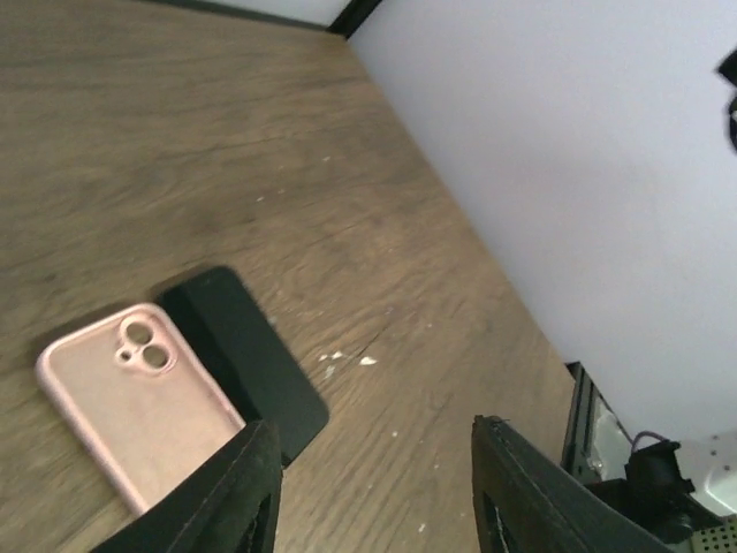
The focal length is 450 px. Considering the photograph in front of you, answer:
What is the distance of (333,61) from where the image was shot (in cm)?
67.7

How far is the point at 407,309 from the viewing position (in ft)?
1.675

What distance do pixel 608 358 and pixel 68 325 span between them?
80.4 centimetres

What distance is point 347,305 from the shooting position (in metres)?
0.441

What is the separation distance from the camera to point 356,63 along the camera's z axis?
2.407 feet

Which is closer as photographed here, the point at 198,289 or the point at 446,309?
the point at 198,289

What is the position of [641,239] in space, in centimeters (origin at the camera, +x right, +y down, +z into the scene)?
(42.2, -6.5, 70.2)

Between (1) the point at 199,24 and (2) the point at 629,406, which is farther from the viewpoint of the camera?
(2) the point at 629,406

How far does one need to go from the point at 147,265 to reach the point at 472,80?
2.022ft

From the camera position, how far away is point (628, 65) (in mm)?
634

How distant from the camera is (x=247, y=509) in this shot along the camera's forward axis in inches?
2.85

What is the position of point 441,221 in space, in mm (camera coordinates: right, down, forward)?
(103, -88, 681)

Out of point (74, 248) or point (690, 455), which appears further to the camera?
point (690, 455)

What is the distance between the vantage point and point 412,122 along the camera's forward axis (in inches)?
31.54

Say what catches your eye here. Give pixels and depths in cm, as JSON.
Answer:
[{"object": "pink case", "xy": [133, 398], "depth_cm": 26.2}, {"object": "black phone", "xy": [248, 357], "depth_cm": 32.5}]

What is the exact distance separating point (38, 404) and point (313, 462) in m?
0.179

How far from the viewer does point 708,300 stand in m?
0.690

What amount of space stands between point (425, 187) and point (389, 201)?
12.3 cm
